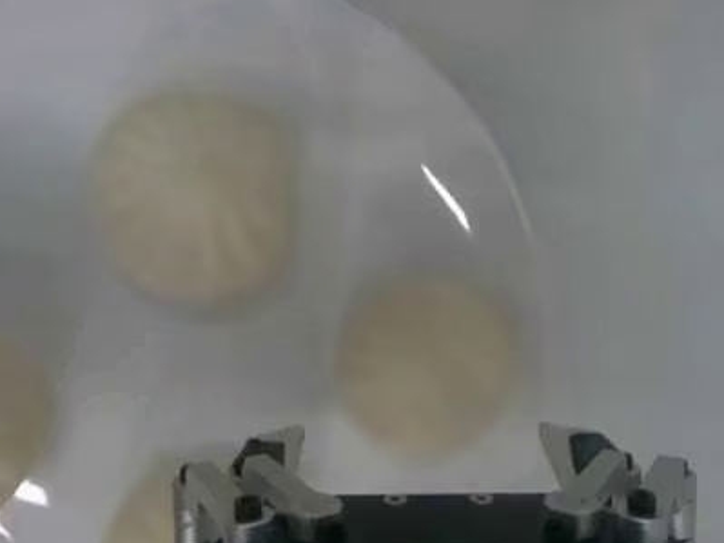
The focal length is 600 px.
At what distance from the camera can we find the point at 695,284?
34.9cm

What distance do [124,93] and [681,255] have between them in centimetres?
30.8

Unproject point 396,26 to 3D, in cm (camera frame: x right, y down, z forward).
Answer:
(1.7, -11.7, 29.2)

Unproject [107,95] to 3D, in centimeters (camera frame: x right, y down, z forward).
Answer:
(-9.9, -6.9, 24.3)

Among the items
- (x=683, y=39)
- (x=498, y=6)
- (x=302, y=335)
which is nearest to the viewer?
(x=302, y=335)

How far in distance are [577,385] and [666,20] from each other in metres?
0.222

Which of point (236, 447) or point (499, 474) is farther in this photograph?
point (499, 474)

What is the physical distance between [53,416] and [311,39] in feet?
0.613

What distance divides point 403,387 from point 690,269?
0.650 ft

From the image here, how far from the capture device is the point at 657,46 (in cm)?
34.6

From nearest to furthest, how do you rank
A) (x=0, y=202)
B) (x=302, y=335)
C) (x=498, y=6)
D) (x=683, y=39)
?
(x=0, y=202) < (x=302, y=335) < (x=498, y=6) < (x=683, y=39)

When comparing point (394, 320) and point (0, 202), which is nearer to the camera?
point (0, 202)

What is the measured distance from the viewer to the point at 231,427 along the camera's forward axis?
25.7 centimetres

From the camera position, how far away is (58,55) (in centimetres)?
23.7

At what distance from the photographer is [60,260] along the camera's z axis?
23.8 centimetres

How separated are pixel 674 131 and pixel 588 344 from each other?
0.458ft

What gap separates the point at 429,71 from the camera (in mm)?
290

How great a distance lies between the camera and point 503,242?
0.295 metres

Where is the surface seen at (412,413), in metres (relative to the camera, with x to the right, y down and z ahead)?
(0.025, 0.068, 0.283)

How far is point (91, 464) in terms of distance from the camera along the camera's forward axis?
238 mm

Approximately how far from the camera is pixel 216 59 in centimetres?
25.5

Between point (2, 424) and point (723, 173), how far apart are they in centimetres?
40.1

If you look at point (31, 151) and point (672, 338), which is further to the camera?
point (672, 338)
